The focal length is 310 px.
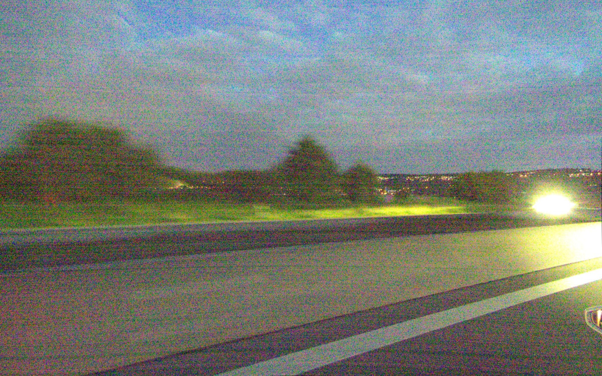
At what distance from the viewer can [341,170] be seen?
111ft

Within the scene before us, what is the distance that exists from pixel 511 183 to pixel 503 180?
187 centimetres

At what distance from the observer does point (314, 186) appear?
102 feet

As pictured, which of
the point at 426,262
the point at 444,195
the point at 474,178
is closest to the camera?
the point at 426,262

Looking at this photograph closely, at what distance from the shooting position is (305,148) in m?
31.4

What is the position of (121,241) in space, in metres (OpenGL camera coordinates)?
(-3.32, -0.89, -5.63)

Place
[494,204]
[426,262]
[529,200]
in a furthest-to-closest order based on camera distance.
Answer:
[529,200] > [494,204] > [426,262]

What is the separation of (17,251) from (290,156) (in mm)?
29141

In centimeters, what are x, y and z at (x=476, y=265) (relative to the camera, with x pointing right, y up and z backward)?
(298, -126, -533)

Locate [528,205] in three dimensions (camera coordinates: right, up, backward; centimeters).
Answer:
(3655, -232, -5007)

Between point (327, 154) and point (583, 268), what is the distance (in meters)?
26.9

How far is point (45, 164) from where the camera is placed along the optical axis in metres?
21.6

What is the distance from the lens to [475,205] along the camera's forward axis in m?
40.2

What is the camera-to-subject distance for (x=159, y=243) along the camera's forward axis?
533 centimetres

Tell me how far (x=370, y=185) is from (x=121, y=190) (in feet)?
80.5

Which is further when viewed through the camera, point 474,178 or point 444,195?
point 444,195

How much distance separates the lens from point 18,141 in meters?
22.5

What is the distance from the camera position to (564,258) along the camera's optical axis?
673 cm

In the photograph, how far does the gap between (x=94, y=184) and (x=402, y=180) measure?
32286 millimetres

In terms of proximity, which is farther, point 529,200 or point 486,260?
point 529,200

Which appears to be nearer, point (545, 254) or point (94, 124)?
point (545, 254)

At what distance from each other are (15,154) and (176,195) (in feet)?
34.4

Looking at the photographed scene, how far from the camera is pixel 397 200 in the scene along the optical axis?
37.0m
